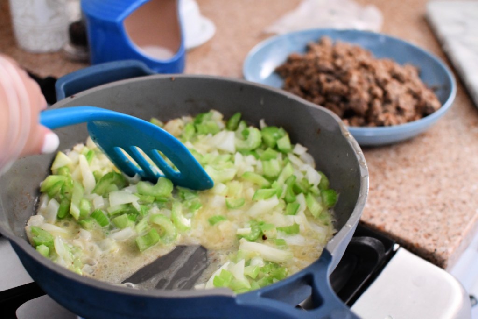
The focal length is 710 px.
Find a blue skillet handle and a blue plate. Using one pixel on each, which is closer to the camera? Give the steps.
Blue skillet handle: pixel (100, 76), depth ≈ 61.0 cm
Blue plate: pixel (380, 48), depth ≈ 79.3 cm
Depths: 61.0 < 79.3
Answer: blue skillet handle
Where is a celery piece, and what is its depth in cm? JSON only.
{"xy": [76, 200], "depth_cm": 53.7}
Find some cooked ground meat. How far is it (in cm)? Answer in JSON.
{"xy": [357, 84], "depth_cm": 65.5}
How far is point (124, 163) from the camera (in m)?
0.555
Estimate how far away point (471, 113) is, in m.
0.723
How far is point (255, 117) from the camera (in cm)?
61.3
